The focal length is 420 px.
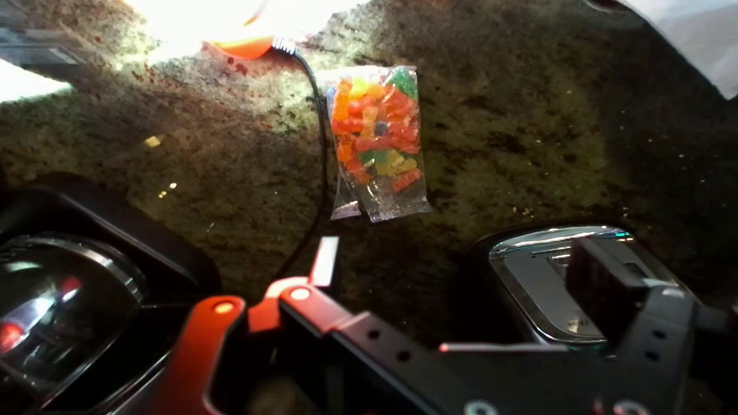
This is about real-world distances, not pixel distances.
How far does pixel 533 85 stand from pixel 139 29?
1.128ft

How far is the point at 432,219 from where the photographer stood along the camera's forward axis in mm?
423

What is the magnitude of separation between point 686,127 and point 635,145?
4.8cm

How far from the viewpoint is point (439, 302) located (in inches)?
18.03

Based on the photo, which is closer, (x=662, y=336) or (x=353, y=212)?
(x=662, y=336)

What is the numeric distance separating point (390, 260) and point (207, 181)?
0.20 meters

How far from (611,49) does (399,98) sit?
0.19 m

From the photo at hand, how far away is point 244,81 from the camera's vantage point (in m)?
0.38

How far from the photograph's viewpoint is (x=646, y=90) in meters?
0.38

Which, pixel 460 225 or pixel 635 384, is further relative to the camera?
pixel 460 225

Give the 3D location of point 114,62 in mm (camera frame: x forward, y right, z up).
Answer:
(368, -224, 128)

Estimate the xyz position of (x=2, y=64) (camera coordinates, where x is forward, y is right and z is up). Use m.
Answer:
(0.367, -0.321, 0.125)

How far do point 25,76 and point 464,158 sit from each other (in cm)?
39.9

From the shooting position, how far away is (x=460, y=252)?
1.433ft

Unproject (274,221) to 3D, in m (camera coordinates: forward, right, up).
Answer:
(0.422, -0.098, -0.013)

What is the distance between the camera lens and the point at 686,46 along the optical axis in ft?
1.21

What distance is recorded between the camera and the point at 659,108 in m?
0.39

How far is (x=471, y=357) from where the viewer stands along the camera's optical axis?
0.306 feet

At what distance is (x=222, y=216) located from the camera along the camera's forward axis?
1.377 ft

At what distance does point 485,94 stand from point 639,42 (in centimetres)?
13.7
